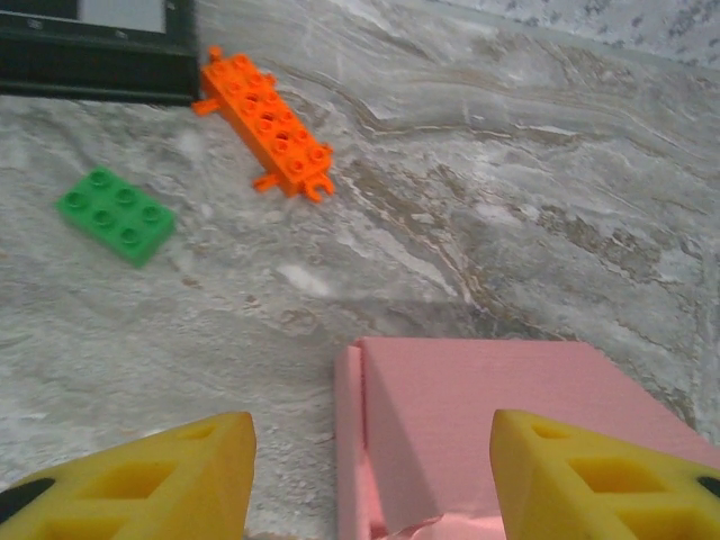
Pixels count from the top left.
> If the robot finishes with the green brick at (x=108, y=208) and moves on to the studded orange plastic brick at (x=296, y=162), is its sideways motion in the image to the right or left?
Right.
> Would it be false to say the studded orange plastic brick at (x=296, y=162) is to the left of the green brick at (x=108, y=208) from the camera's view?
Yes.
